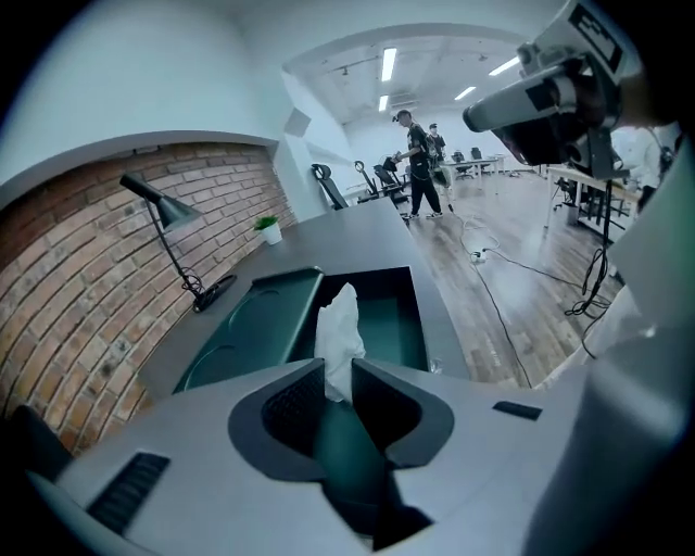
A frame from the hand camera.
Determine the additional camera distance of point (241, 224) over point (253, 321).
about 65.9 centimetres
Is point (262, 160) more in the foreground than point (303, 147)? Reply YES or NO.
YES
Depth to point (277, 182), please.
about 123.1 centimetres
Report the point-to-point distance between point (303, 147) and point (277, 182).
about 50.0 centimetres
